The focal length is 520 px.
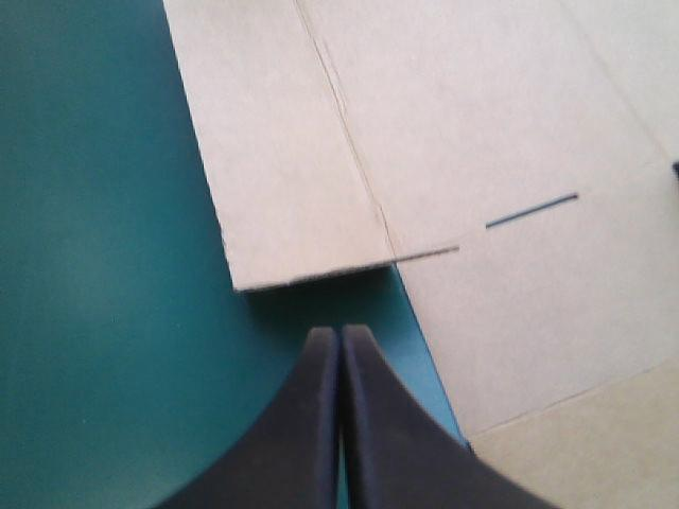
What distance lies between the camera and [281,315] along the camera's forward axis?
285 mm

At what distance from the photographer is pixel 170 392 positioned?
26.9 centimetres

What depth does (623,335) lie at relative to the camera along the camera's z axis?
11.07 inches

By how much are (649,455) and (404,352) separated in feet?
0.42

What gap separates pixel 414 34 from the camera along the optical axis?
370mm

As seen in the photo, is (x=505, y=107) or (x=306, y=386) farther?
(x=505, y=107)

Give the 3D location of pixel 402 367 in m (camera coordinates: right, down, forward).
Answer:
(0.035, 0.073, 0.274)

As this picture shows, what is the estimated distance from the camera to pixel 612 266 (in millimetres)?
296

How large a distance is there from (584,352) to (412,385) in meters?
0.09

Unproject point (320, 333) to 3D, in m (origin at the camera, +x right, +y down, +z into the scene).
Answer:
(-0.003, 0.022, 0.112)

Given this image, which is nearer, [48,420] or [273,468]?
[273,468]

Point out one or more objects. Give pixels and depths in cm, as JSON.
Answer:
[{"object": "teal-green tabletop", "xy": [107, 266], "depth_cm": 29.7}]

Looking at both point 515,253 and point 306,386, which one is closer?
point 306,386

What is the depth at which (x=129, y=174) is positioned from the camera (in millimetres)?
321

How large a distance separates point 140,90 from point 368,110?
0.15m

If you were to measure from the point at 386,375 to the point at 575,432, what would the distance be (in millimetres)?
216

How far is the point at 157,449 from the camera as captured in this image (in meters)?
0.26

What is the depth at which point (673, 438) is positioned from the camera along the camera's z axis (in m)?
0.26
